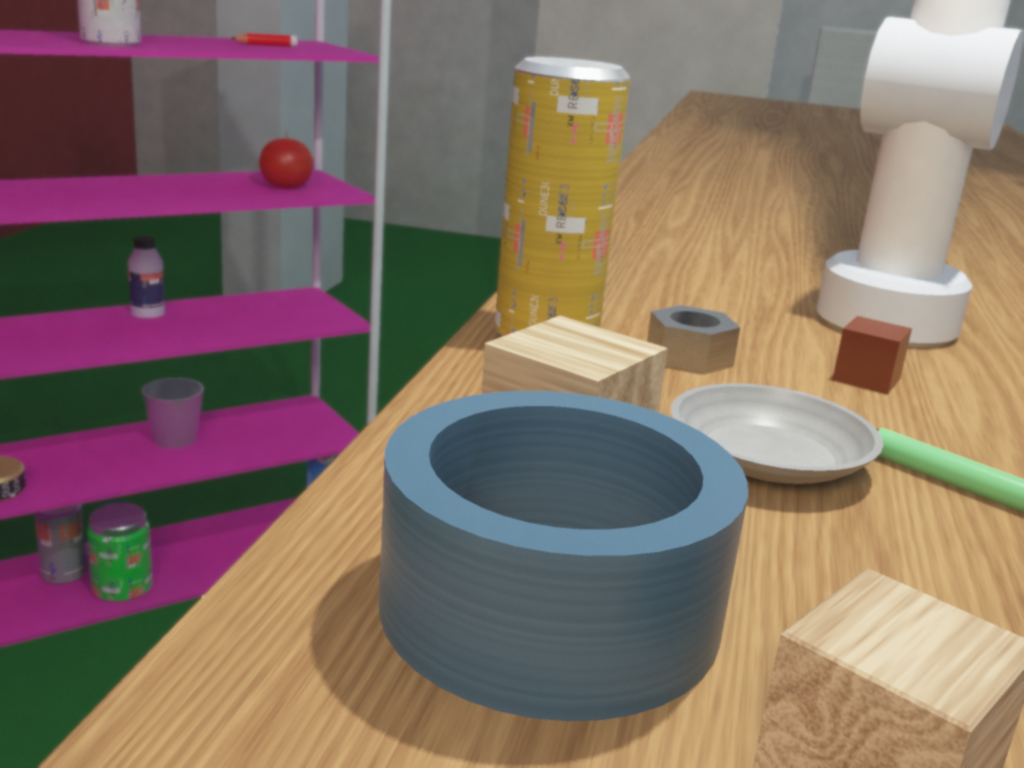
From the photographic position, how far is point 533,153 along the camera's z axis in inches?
18.73

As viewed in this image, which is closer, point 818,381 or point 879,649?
point 879,649

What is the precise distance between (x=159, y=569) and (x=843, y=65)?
6.723 ft

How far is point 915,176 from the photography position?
0.546 m

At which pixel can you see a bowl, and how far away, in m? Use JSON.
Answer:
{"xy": [780, 431], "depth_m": 0.434}

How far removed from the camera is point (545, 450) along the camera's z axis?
33.2cm

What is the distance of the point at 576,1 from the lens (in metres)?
2.234

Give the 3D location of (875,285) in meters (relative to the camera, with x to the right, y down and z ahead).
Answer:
(0.193, -0.052, 0.557)

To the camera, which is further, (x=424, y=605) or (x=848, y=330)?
(x=848, y=330)

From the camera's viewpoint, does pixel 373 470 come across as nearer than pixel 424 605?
No

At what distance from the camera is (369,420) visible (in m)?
1.672

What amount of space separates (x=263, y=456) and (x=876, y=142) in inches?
38.89

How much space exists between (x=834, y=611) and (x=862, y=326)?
0.948 feet

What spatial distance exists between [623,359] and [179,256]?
3159 millimetres

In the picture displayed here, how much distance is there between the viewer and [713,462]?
29.8 cm

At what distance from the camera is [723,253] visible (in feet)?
2.381

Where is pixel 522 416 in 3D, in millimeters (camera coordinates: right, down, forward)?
(3, 10, 326)

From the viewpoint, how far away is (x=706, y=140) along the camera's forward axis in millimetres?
1225
